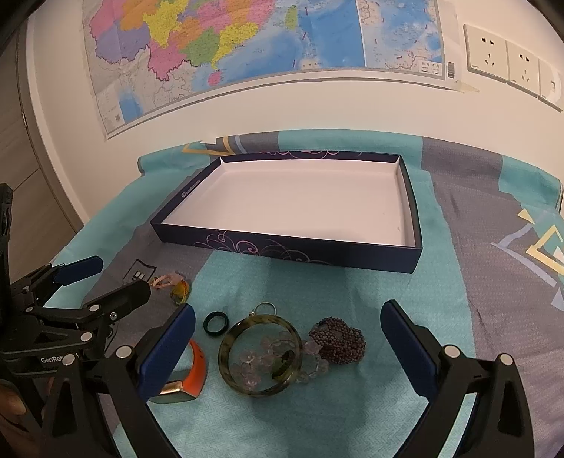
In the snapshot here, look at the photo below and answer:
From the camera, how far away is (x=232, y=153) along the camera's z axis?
0.446 metres

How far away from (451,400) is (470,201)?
294mm

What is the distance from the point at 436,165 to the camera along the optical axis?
30.8 centimetres

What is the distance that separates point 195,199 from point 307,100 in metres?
0.250

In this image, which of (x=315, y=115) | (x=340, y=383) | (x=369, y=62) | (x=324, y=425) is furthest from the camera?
(x=315, y=115)

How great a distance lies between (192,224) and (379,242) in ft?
0.746

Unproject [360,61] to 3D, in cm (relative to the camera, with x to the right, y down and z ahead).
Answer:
(12.2, -26.9, 27.3)

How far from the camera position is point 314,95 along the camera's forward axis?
0.339 metres

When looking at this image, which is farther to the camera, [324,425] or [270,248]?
[270,248]

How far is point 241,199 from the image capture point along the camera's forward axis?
0.308 metres

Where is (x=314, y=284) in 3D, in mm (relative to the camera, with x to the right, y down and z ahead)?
(28, 47, 185)

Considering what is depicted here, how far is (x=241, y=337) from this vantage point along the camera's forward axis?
6.17 inches

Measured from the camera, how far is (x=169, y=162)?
0.506m

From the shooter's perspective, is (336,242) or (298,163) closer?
(336,242)

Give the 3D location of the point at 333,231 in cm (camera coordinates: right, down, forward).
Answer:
(5.3, 0.2, 23.0)

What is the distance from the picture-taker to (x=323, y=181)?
0.307 meters

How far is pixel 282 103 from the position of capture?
367 millimetres

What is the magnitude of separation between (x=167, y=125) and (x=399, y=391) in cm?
62.6

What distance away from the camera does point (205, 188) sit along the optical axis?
34.8cm

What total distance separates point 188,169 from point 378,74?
1.414 feet

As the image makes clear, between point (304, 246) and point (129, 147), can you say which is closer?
point (304, 246)

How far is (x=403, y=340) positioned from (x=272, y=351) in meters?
0.093

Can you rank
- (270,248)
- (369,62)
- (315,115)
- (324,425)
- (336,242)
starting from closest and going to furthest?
(324,425) → (336,242) → (270,248) → (369,62) → (315,115)
